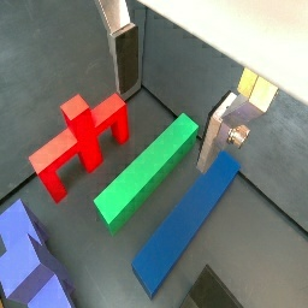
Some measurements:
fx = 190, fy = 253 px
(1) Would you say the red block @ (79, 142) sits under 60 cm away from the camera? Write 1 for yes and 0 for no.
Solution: 1
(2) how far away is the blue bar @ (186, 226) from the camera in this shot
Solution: Approx. 25.1 cm
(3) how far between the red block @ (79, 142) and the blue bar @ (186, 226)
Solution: Approx. 18.0 cm
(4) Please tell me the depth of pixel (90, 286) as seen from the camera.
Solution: Approx. 25.0 cm
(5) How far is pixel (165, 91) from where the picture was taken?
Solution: Approx. 40.7 cm
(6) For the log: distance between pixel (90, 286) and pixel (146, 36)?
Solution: Approx. 38.2 cm
